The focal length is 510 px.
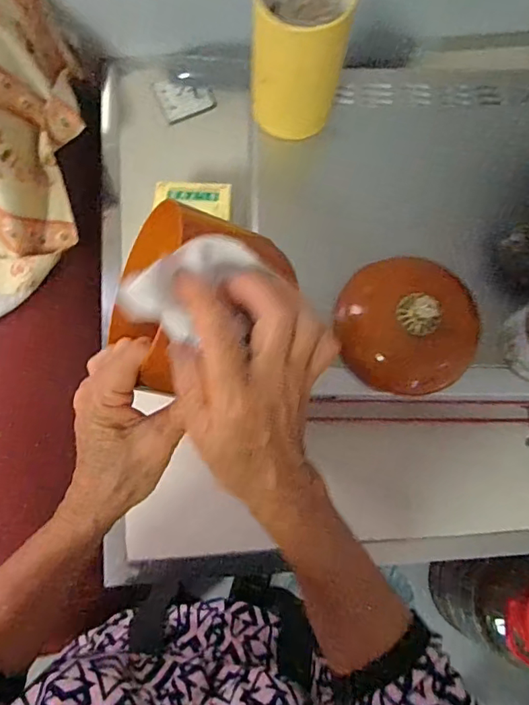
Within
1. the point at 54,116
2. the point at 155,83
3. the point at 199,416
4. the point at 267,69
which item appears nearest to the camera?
the point at 199,416

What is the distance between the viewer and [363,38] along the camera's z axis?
3.016 feet

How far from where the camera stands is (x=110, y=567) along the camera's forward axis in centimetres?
69.2

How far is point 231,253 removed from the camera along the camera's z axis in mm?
291

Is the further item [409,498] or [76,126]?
[409,498]

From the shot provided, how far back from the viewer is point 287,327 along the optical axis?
10.92 inches

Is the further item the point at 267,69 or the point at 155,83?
the point at 155,83

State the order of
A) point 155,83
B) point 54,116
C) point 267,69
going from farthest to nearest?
point 155,83 → point 54,116 → point 267,69

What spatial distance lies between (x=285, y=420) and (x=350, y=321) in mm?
191

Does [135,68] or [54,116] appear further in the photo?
[135,68]

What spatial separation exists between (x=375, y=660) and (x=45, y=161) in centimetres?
70.6

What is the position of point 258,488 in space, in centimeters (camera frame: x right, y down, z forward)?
(-0.5, 7.5, 29.2)

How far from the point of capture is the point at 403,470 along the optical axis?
93.9 centimetres

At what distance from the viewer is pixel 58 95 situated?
68.3 centimetres

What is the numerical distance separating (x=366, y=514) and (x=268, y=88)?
2.555 ft

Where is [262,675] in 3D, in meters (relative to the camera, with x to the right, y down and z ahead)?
(-0.003, 0.207, 0.340)

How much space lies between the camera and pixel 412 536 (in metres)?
0.920

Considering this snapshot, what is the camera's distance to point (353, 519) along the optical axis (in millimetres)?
1000

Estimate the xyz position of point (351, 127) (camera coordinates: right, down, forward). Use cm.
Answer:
(9.1, -24.4, 54.8)

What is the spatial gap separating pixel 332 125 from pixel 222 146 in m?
0.337

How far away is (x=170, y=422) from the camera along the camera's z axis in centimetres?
30.6

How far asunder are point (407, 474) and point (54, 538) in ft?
2.429

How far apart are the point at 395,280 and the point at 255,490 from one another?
239mm
